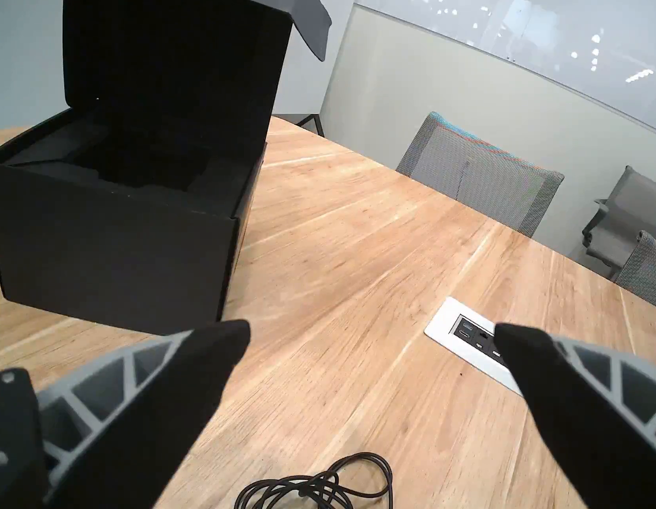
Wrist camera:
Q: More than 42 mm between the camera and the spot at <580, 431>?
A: Yes
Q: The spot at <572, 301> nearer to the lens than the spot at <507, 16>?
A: Yes
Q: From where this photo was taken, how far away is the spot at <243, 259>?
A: About 539 mm
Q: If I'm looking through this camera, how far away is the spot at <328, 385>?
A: About 405 mm
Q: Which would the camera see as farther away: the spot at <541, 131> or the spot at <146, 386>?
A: The spot at <541, 131>
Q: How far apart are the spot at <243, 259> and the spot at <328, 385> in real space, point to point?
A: About 220 mm
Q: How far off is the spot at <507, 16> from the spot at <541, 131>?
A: About 776 mm
